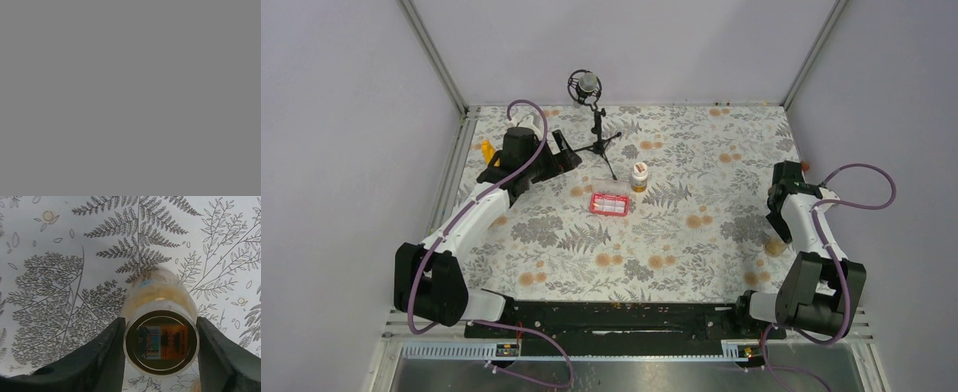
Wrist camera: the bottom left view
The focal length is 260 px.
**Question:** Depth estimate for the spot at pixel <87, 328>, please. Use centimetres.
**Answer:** 23.2 cm.

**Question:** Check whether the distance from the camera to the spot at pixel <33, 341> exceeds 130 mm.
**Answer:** Yes.

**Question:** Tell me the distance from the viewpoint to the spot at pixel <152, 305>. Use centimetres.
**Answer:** 13.0 cm.

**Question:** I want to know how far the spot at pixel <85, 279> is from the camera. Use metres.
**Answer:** 0.221 m.

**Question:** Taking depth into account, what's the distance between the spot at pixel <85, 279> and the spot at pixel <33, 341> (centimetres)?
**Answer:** 7.2 cm.

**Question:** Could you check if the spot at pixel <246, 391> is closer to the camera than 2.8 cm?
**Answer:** No.

